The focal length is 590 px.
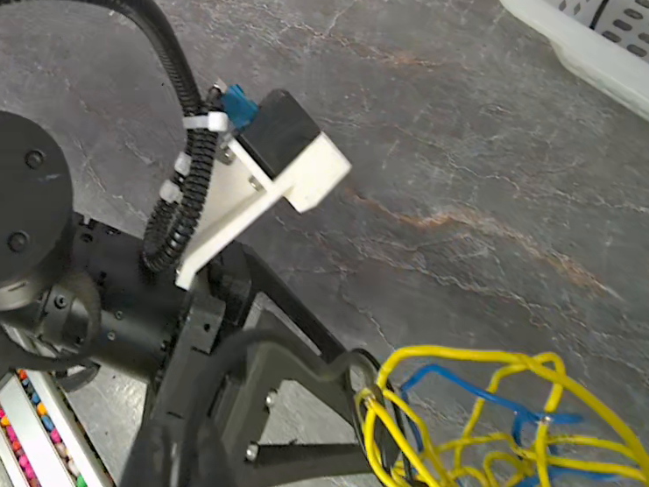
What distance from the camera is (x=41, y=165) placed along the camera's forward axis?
0.606 feet

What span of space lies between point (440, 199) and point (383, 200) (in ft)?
0.115

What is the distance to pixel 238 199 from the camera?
25.4cm

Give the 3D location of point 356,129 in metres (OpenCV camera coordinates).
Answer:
(0.021, -0.078, 0.438)

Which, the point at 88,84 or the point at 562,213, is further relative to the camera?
the point at 88,84

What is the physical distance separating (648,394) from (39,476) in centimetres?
38.0

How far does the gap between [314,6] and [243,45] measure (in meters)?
0.065

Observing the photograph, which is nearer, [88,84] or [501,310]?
[501,310]

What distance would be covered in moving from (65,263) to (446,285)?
261 millimetres

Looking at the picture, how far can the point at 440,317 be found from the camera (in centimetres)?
40.3

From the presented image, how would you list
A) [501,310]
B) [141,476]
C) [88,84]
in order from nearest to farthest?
1. [141,476]
2. [501,310]
3. [88,84]

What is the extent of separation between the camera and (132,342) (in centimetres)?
25.1

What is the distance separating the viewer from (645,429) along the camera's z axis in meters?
0.375

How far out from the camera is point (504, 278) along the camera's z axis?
0.401m

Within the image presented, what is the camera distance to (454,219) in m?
0.413

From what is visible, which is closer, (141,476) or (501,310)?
(141,476)

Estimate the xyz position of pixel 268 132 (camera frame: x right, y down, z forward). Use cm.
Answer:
(-2.4, -4.4, 25.1)

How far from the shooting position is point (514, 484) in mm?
371

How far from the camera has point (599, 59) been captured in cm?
30.8

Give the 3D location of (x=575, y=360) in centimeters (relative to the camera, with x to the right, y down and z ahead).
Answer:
(12.9, 5.4, 38.7)

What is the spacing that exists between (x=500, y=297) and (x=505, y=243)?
31 mm

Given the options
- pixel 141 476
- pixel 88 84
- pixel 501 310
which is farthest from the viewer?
pixel 88 84

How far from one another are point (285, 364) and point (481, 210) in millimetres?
212
